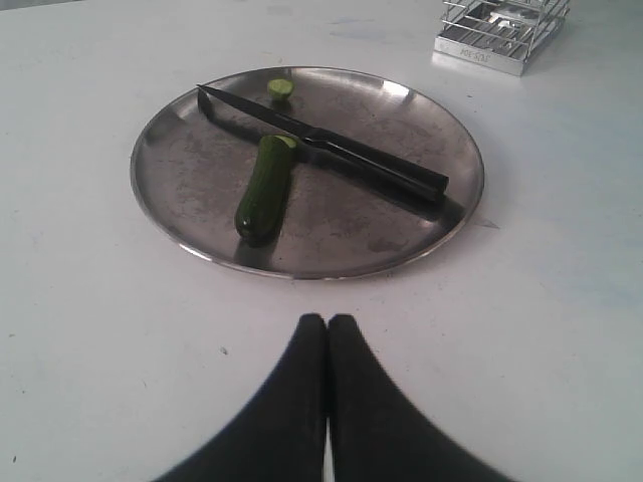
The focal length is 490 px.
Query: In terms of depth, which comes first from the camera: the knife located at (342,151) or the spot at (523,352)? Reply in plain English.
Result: Checking the knife located at (342,151) against the spot at (523,352), the one with less depth is the spot at (523,352).
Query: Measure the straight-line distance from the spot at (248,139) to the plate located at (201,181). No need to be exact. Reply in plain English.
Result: The direct distance between the spot at (248,139) and the plate located at (201,181) works out to 6 cm.
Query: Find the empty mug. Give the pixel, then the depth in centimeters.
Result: The camera can't see the empty mug from here.
